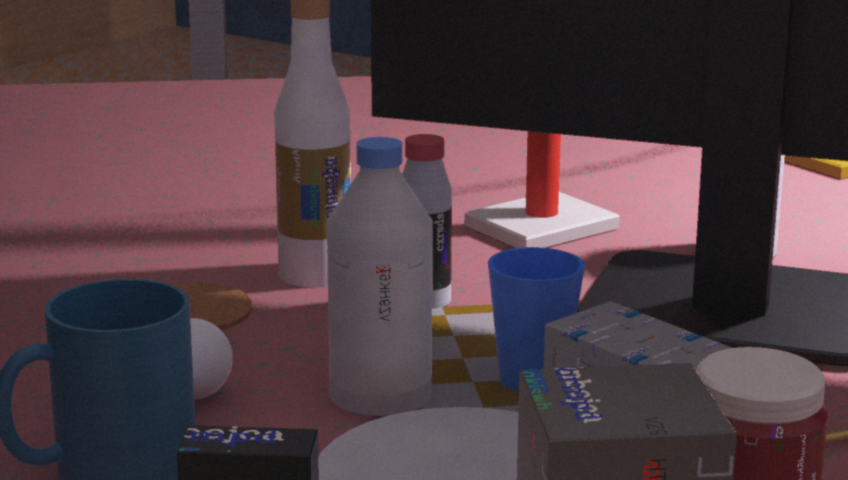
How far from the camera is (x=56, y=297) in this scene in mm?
986

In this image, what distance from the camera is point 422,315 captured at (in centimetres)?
108.1

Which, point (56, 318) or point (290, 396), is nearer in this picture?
point (56, 318)

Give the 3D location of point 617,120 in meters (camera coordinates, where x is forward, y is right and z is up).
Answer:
(1.247, 0.147, 0.091)

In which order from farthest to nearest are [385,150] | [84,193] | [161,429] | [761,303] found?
[84,193], [761,303], [385,150], [161,429]

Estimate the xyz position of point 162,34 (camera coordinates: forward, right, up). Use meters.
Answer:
(5.237, -0.835, 0.656)

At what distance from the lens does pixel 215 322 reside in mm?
1235

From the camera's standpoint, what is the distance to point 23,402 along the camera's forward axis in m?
1.111

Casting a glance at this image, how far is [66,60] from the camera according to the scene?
192.82 inches

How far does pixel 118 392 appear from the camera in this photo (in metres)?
0.949

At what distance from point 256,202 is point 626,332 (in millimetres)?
562

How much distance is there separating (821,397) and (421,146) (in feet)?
1.634

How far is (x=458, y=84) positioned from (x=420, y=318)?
0.265m

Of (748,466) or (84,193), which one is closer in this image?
(748,466)

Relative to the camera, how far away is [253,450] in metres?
0.831

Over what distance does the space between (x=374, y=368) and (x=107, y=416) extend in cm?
19.7

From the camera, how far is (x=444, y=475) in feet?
3.288

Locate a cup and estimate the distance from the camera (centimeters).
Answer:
(530, 303), 109.3 centimeters
